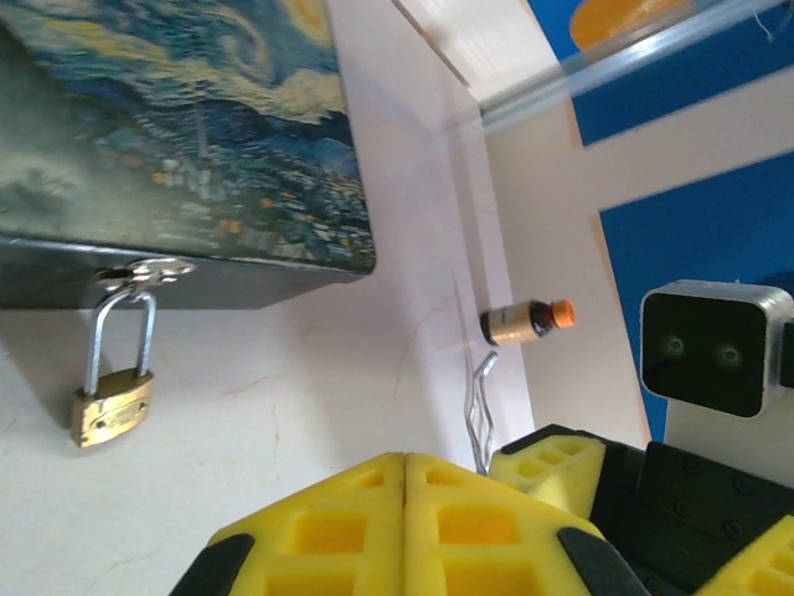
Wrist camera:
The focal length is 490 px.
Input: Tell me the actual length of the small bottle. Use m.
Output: 0.102m
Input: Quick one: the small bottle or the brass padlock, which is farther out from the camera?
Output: The small bottle
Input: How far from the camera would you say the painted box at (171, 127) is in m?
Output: 0.175m
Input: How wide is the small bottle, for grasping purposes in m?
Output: 0.042m
